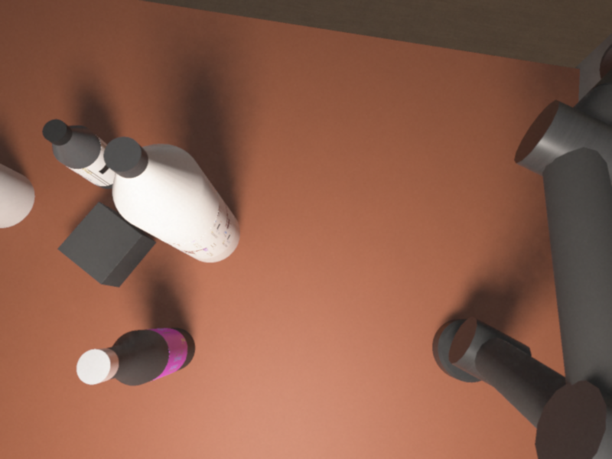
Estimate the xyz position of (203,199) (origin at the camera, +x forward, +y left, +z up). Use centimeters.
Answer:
(41.4, 10.3, 3.0)

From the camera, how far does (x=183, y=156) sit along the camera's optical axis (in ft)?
1.307

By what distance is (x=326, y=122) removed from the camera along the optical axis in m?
0.671

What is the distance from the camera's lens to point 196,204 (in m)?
0.401

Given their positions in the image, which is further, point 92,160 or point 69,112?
point 69,112

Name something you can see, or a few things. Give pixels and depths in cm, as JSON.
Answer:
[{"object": "bottle", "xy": [170, 199], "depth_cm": 37.7}, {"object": "box", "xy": [106, 245], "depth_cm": 57.1}]

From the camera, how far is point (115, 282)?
59.5 cm

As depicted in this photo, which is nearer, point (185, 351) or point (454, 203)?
point (185, 351)

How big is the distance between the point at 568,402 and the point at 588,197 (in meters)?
0.157

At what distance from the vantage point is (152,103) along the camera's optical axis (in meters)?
0.680

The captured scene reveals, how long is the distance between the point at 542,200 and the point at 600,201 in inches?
13.68

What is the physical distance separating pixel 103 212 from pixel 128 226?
0.041 m

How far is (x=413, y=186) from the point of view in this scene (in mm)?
647

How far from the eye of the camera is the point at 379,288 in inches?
24.15

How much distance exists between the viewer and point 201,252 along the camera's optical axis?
535mm

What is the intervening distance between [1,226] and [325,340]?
0.518m

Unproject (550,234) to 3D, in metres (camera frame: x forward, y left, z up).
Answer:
(0.344, -0.204, -0.004)

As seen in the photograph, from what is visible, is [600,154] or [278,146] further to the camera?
[278,146]
